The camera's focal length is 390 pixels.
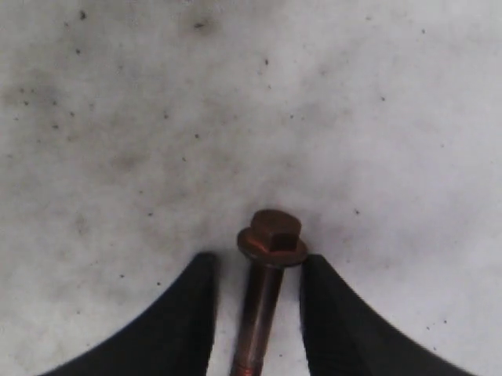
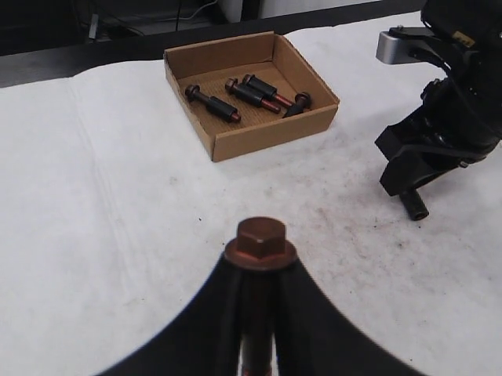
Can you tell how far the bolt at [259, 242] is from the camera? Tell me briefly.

101 mm from the camera.

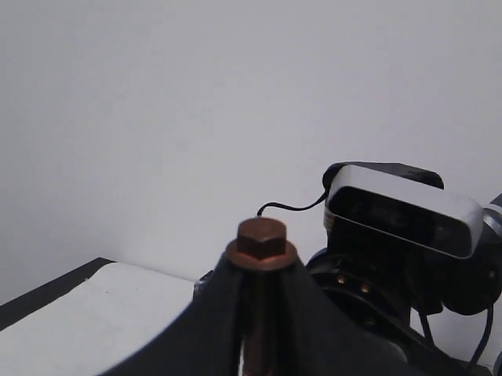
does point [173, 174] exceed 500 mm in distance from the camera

yep

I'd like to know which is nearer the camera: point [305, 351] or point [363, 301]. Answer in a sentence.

Point [305, 351] is nearer.

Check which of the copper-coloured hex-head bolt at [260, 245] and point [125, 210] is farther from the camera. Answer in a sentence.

Point [125, 210] is further away.

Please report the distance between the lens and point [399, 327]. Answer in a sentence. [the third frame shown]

The depth is 176 mm.

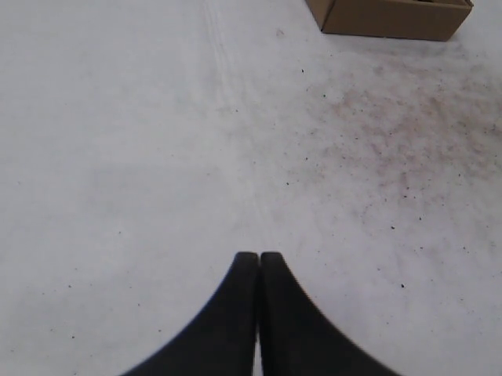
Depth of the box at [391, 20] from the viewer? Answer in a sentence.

The box at [391, 20] sits about 379 mm away.

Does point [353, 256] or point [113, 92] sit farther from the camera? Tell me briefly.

point [113, 92]

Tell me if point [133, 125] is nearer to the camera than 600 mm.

yep

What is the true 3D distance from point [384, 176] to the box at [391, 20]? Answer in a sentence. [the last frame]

They're about 189 mm apart.

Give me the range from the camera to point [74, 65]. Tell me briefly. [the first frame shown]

Looks like 99 mm.

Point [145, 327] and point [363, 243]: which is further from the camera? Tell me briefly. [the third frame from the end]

Point [363, 243], I'd say.

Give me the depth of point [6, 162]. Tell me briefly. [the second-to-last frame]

Somewhere near 837 mm.

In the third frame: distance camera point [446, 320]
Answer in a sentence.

It's about 639 mm away.

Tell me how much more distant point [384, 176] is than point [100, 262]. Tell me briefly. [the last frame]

Roughly 79 mm farther from the camera.

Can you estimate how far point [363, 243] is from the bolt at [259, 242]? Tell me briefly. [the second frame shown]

Around 292 mm, point to point.

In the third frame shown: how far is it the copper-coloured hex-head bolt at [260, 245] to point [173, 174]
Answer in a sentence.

It comes to 665 mm.

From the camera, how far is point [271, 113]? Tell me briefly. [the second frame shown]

468 mm or so.

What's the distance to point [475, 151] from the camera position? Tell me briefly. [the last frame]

Around 312 mm.

